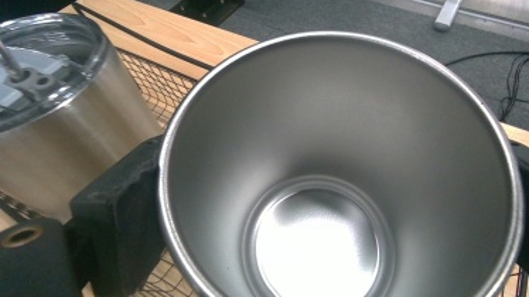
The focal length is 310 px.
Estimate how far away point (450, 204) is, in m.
0.08
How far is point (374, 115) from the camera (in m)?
0.10
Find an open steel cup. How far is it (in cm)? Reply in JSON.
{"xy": [340, 170], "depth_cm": 11.3}
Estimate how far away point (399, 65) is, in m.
0.09
